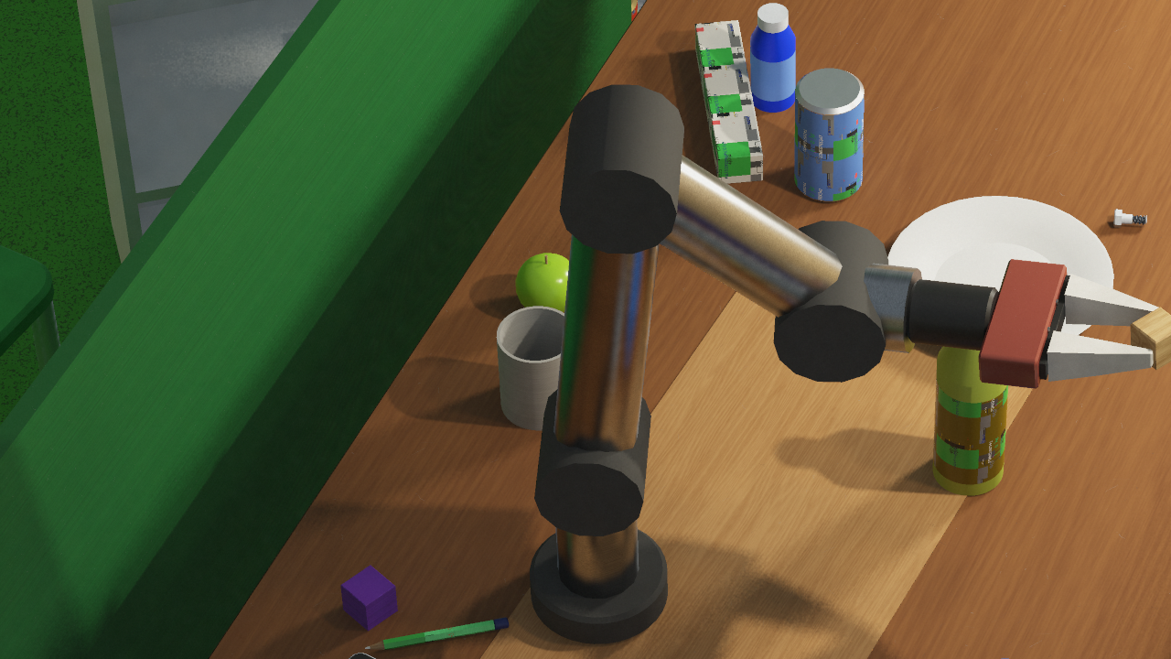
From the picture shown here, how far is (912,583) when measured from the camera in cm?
367.7

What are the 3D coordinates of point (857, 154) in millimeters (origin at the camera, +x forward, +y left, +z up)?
(3997, -262, 169)

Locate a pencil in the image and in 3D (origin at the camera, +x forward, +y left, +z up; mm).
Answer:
[441,634], at (3642, 126, -268)

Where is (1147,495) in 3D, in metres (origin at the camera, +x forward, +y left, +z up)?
(3.744, -0.507, -0.150)

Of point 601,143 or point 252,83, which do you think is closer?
point 601,143

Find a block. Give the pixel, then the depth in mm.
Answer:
(369, 598), 3642 mm

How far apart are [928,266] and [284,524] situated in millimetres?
736

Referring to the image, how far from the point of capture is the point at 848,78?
13.031 ft

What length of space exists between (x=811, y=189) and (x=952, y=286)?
596mm

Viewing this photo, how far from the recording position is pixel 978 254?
13.000 feet

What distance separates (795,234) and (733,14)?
85.8 cm

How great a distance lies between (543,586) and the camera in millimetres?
3643

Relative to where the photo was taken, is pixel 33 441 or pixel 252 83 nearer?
pixel 33 441

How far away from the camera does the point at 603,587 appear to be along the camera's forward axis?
3619 mm

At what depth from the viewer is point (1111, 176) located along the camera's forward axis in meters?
4.042

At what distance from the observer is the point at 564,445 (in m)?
3.510

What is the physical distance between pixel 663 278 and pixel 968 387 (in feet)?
1.372

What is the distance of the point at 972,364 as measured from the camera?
364.2cm

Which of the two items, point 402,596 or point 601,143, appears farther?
point 402,596
